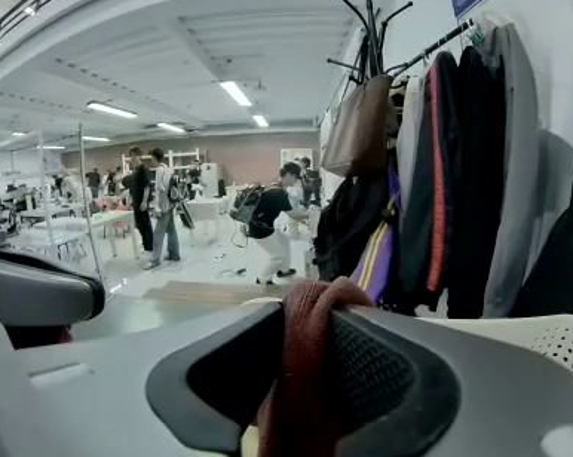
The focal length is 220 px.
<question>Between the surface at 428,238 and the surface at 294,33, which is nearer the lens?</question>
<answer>the surface at 428,238</answer>
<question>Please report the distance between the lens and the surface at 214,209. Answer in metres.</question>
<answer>3.86 m</answer>
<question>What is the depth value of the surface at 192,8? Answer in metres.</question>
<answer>1.17 m</answer>
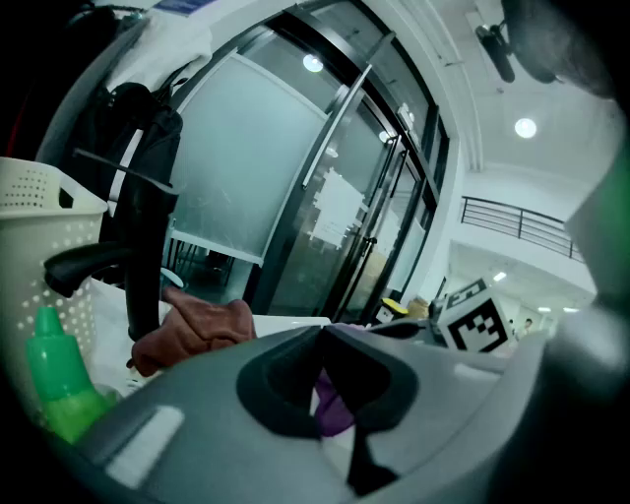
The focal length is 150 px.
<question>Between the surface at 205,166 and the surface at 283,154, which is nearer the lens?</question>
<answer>the surface at 205,166</answer>
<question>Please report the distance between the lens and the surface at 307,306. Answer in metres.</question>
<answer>1.39 m</answer>
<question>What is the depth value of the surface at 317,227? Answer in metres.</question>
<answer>1.17 m</answer>
